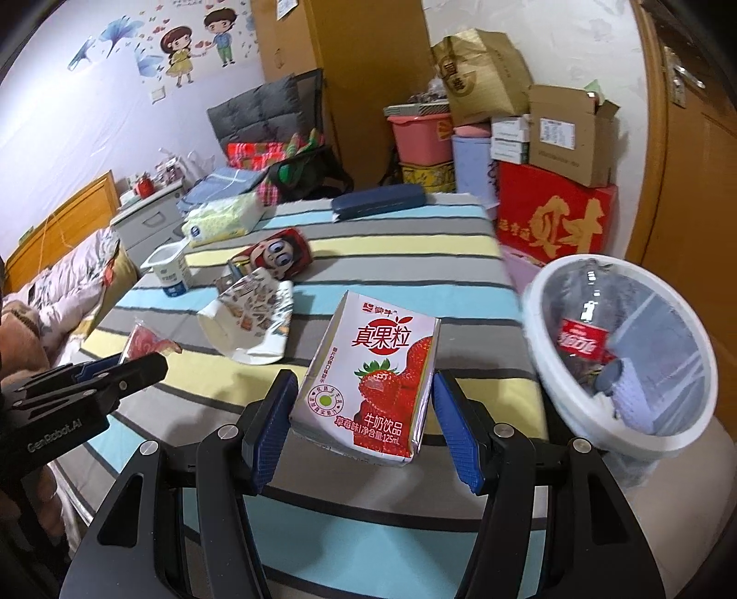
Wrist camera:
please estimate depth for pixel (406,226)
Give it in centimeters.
36.5 cm.
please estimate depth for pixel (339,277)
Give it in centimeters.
29.7 cm.
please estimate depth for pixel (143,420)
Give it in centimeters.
18.1 cm.
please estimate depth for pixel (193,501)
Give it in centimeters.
12.9 cm.
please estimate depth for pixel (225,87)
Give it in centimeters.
114.2 cm.
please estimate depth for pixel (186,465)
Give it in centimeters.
6.1 cm.
